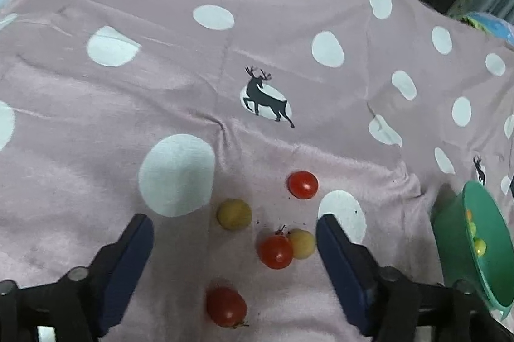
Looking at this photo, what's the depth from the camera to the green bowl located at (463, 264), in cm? Looks like 22.1 cm.
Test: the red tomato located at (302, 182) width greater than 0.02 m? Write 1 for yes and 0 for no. 1
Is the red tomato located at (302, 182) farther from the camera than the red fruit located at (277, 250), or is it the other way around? Probably the red tomato.
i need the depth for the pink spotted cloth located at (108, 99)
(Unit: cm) Approximately 24.0 cm.
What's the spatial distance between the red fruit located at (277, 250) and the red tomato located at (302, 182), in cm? It's about 7.7 cm.
